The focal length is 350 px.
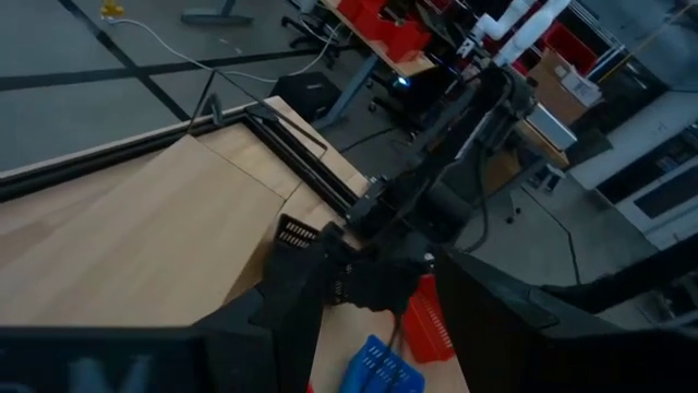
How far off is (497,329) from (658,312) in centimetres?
555.2

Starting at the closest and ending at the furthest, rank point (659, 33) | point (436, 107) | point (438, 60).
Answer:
point (438, 60) < point (436, 107) < point (659, 33)

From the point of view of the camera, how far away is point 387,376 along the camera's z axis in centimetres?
53.8

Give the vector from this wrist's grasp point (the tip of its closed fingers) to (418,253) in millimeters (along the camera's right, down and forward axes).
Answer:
(71, 46, 320)

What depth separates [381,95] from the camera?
11.857 feet

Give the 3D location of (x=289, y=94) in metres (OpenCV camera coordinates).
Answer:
(-0.419, -0.714, 2.387)

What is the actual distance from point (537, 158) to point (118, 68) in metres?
2.41

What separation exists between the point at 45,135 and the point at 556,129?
2.45 metres

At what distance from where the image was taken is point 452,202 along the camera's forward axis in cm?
44.3

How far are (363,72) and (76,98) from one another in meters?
1.66

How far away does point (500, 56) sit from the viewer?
6.328 feet

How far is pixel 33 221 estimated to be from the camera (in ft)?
1.38

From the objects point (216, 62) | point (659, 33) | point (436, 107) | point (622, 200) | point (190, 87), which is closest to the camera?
point (190, 87)

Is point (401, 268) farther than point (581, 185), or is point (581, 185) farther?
point (581, 185)

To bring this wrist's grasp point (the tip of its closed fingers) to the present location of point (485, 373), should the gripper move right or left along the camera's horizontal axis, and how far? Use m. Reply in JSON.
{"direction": "right", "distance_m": 0.019}

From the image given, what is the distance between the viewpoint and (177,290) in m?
0.42

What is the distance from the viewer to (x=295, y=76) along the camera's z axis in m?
2.50

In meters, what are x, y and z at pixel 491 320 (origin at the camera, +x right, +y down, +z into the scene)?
(0.029, 0.025, 0.073)

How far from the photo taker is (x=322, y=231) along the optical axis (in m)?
0.53

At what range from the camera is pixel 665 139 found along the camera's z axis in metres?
4.79

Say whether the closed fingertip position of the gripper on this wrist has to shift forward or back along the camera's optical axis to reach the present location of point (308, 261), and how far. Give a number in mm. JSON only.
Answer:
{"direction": "back", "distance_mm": 19}

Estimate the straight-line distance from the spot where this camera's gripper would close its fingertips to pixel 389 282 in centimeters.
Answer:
34.4

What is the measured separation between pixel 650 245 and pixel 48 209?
7.20 m

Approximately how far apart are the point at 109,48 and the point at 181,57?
0.40m

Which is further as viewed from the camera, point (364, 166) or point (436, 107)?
point (436, 107)

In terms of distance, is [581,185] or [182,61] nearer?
[182,61]

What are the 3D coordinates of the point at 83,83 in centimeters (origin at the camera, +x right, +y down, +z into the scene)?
(-126.3, -54.9, 164.5)
